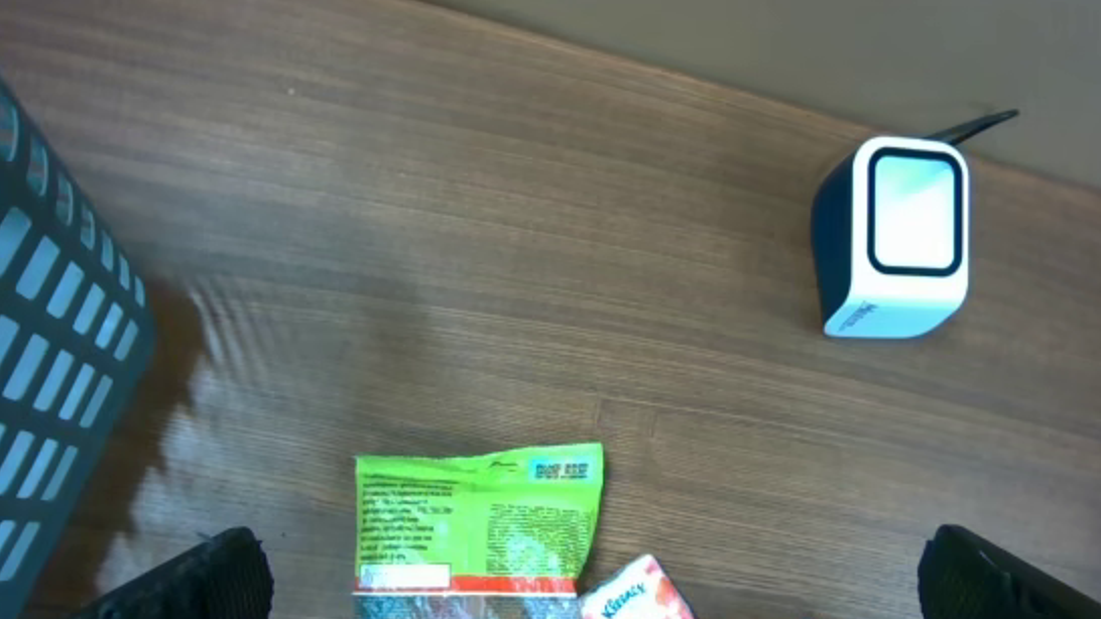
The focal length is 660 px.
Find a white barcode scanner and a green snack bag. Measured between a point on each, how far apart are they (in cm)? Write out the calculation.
White barcode scanner: at (890, 206), depth ≈ 42.8 cm
Green snack bag: at (478, 523), depth ≈ 36.2 cm
Offset across the image ≈ 31.9 cm
Depth offset = 42.8 − 36.2 = 6.6 cm
Straight-line distance = √(offset across the image² + depth offset²) = √(31.9² + 6.6²) = 32.6 cm
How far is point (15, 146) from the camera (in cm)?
22.7
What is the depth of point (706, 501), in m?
0.418
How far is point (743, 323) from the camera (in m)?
0.466
